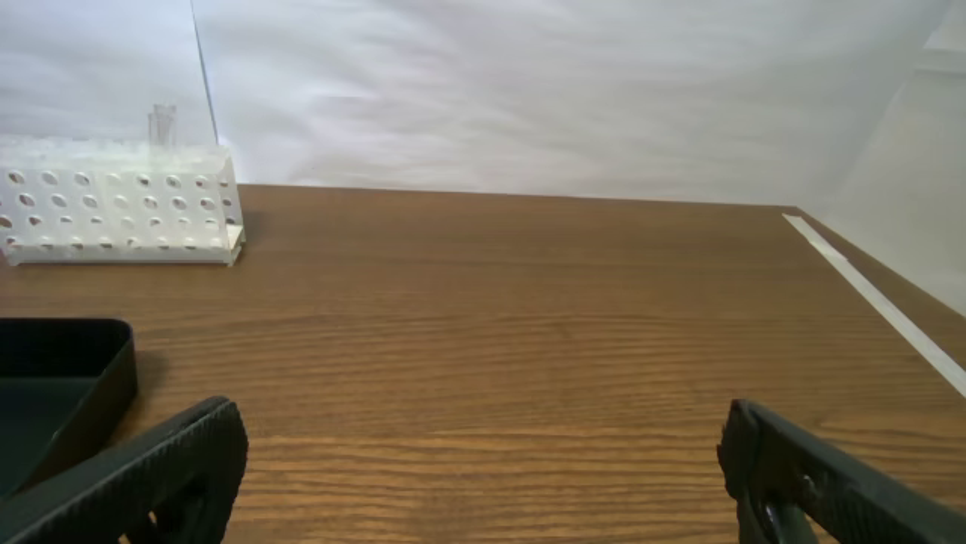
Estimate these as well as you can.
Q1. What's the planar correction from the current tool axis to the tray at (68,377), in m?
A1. 0.271 metres left; 0.134 metres down.

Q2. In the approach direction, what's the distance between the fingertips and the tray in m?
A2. Approximately 0.171 metres.

